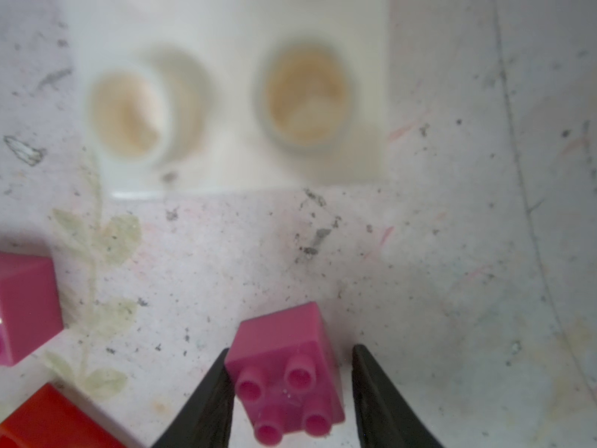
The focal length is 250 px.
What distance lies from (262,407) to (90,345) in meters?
0.083

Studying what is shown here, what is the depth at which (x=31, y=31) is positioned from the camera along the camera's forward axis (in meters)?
0.077

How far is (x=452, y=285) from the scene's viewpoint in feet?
0.297

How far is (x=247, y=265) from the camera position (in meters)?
0.093

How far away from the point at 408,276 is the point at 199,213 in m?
0.077

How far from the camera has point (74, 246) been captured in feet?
0.311

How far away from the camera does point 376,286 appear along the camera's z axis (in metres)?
0.092

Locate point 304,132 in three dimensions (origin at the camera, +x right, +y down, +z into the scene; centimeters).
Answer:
(0.2, -2.7, 8.0)

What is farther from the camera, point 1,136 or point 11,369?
point 11,369

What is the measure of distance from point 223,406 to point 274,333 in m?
0.025

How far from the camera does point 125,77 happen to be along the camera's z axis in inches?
3.09

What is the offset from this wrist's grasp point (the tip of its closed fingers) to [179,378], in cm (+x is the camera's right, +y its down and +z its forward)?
(-4.9, 1.3, 1.1)

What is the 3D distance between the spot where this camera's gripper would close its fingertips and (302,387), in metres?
0.021

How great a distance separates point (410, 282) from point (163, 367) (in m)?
0.106

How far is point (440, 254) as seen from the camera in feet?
0.288

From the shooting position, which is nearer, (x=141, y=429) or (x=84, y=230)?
(x=84, y=230)

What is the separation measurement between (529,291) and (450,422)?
5.8cm

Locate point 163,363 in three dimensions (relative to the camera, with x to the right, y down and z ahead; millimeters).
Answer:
(-58, 56, 106)

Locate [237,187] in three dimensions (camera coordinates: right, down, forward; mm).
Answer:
(-21, -12, 86)

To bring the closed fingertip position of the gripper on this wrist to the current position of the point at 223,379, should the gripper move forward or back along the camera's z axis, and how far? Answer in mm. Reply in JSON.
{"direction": "back", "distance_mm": 17}

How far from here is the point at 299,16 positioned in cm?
7.2

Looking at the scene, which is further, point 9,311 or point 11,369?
point 11,369

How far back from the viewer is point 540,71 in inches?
2.88

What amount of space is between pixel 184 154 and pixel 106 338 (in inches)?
3.24

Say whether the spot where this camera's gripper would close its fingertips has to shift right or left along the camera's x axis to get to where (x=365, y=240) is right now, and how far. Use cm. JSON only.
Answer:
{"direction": "right", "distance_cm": 2.5}
